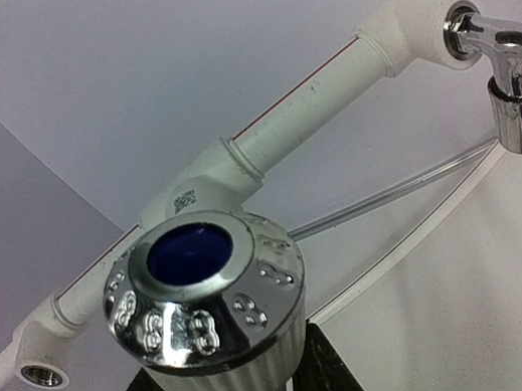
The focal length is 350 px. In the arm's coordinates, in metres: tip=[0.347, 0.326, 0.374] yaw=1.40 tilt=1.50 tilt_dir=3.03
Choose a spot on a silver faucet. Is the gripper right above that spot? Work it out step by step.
Silver faucet: at (202, 304)
Where the gripper would land: below the picture
Gap right in the picture ≈ 0.021 m
Gap up in the picture ≈ -0.018 m (measured in the arm's xy plane; from this camera angle, the point appears above the landing spot)
Picture right, in the arm's axes = (cos(yaw), sin(yaw)) = (cos(1.40), sin(1.40)) = (0.170, 0.985)
Picture up, in the arm's axes = (-sin(yaw), cos(yaw)) = (-0.985, 0.170)
Move = gap right · picture right + gap up · picture up = 0.021 · (0.170, 0.985) + (-0.018) · (-0.985, 0.170) = (0.021, 0.018) m
Goal = tip + move = (0.347, 0.326) + (0.021, 0.018) = (0.368, 0.344) m
Length of the move = √(0.021² + 0.018²) = 0.028 m
Lined up (within 0.02 m)? 0.028 ≥ 0.02, so no
